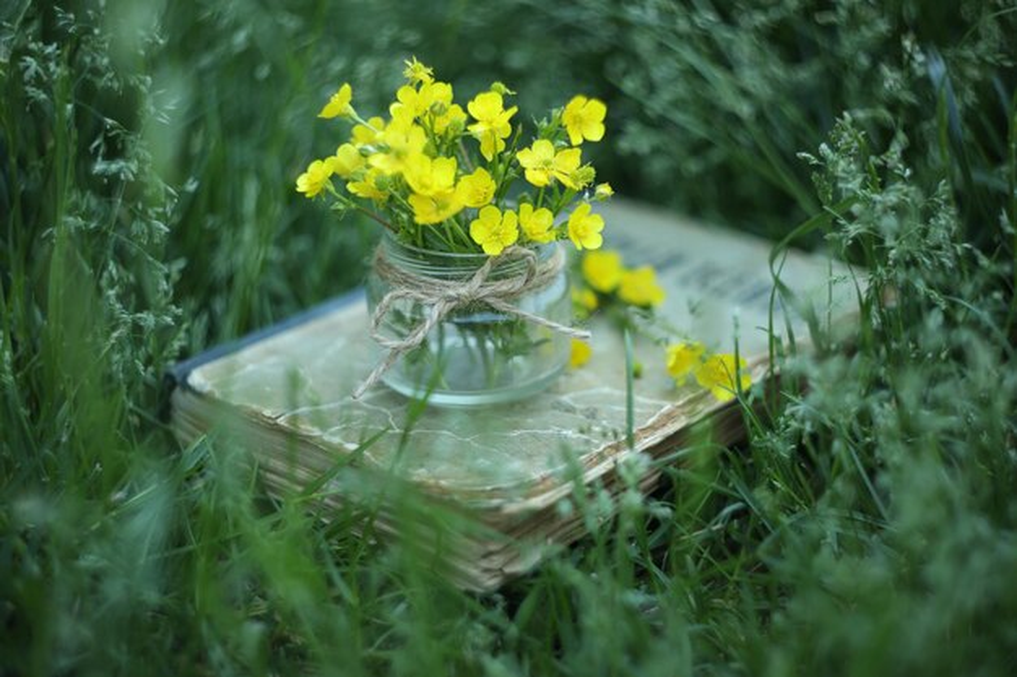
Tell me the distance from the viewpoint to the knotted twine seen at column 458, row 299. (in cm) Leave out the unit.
63.0
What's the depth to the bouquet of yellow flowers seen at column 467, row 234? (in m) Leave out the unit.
0.635
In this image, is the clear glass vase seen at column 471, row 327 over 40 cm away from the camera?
Yes
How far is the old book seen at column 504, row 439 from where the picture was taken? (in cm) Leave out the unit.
64.3
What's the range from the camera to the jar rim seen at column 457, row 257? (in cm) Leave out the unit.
63.0
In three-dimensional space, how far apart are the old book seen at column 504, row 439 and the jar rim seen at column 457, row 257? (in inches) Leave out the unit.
2.8
